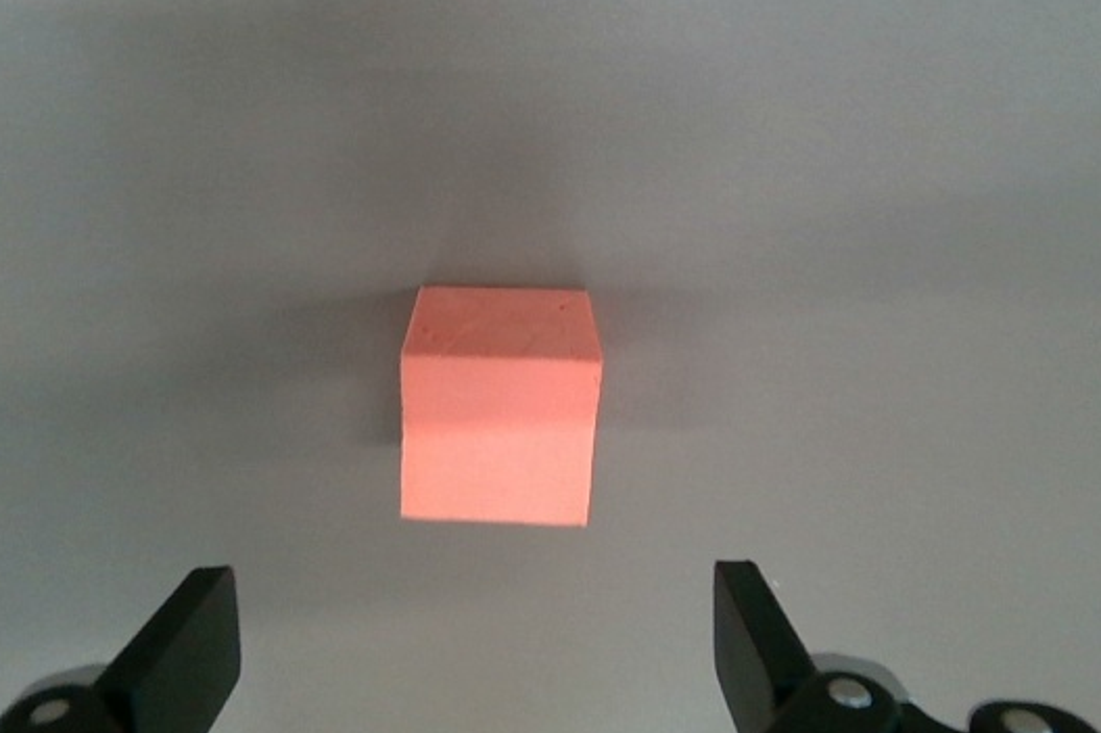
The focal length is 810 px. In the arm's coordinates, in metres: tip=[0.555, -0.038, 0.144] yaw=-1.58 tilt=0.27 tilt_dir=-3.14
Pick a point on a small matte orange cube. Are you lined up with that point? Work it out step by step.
Small matte orange cube: pixel (498, 402)
Where the gripper would land: (490, 358)
Gap right in the image ≈ 0.003 m
Gap up in the image ≈ -0.012 m
Image right, in the arm's axes = (cos(yaw), sin(yaw)) = (cos(-1.58), sin(-1.58)) = (-0.009, -1.000)
Image up, in the arm's axes = (-sin(yaw), cos(yaw)) = (1.000, -0.009)
Move = gap right * image right + gap up * image up = 0.003 * (-0.009, -1.000) + (-0.012) * (1.000, -0.009) = (-0.012, -0.003) m
Target = tip + move = (0.555, -0.038) + (-0.012, -0.003) = (0.543, -0.041) m
Distance to move = sqrt((-0.012)^2 + (-0.003)^2) = 0.012 m
Lined up (within 0.02 m)? 0.012 < 0.02, so yes
